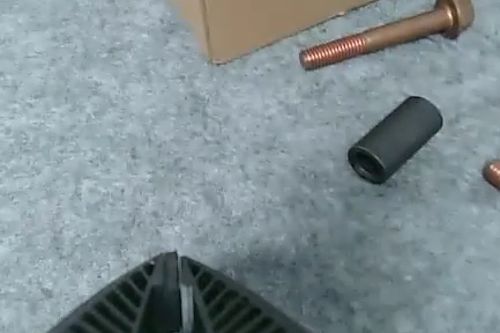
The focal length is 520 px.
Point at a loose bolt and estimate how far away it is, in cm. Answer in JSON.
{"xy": [386, 34], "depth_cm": 22.5}
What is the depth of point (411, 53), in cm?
23.0
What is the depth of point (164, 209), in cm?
20.2
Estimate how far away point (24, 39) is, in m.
0.255
